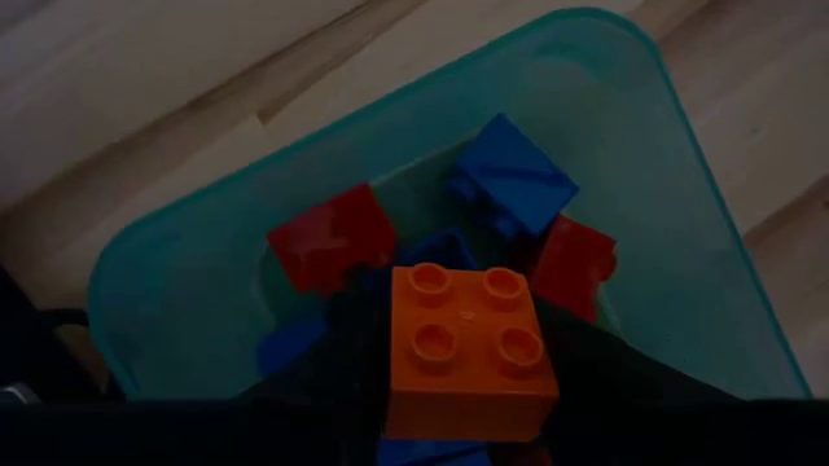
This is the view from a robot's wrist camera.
Query: How far are the pincers' tips from the orange four-stud block at [469, 339]?
A. 2.8 centimetres B. 5.8 centimetres
Result: A
